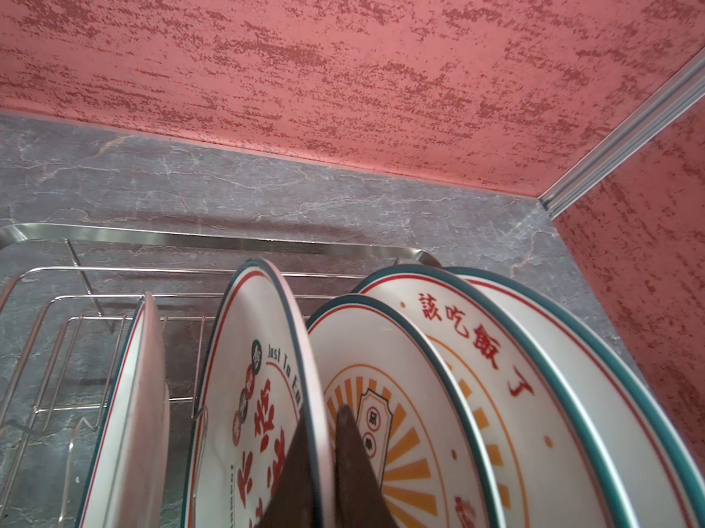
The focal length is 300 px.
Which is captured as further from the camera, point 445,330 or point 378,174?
point 378,174

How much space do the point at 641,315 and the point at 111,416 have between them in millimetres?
654

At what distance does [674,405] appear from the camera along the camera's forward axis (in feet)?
1.513

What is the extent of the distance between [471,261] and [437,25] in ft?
0.904

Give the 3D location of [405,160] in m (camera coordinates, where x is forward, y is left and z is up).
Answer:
(0.497, -0.083, 0.161)

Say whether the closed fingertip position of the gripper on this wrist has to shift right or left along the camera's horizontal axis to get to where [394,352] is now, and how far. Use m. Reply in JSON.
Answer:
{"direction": "right", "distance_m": 0.031}

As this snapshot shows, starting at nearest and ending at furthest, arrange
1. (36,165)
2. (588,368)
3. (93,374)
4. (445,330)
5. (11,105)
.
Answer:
(588,368), (445,330), (93,374), (36,165), (11,105)

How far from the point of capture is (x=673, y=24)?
0.394m

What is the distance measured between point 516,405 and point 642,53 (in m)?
0.525

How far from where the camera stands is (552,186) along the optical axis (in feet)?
1.982

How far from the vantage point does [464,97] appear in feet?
1.376

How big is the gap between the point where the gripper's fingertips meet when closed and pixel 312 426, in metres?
0.026

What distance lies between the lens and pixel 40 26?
274mm

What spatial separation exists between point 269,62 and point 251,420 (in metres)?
0.360

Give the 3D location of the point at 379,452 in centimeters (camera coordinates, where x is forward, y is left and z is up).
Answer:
(15.8, -1.3, -9.1)

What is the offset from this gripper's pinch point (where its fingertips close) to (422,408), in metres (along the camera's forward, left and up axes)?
(0.041, -0.041, -0.011)

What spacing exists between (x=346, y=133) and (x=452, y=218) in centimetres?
20.1

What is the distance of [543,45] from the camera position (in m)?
0.382

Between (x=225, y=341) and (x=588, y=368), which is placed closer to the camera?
(x=588, y=368)

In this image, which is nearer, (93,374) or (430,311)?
(430,311)

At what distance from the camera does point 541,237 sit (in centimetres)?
51.7

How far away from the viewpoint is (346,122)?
0.422 m

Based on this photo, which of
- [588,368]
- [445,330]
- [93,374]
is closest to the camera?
[588,368]

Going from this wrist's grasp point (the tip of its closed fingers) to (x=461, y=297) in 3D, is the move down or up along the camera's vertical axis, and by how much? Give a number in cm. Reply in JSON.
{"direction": "up", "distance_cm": 3.4}

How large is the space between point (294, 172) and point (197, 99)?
15.1 centimetres

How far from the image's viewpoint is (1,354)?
0.206 m

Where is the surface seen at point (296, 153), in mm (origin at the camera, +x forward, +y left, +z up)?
(454, 90, 162)
